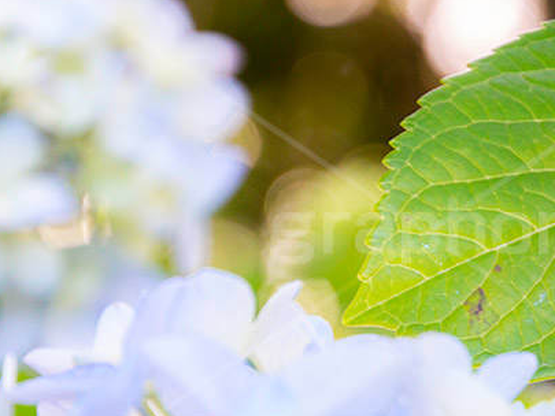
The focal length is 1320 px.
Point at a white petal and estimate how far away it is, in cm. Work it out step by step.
Location: (199, 309)
Opposite edges: (136, 312), (255, 307)
Size in pixels = √((255 - 136)² + (312 - 307)²) = 119 px
True size ≈ 1.5 cm
Distance from the camera = focal length · true size / size in pixels = 1320 · 1.5 / 119 = 16.6 cm
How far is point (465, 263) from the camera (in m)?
0.20
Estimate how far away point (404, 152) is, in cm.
20.2
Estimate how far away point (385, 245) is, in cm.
19.7
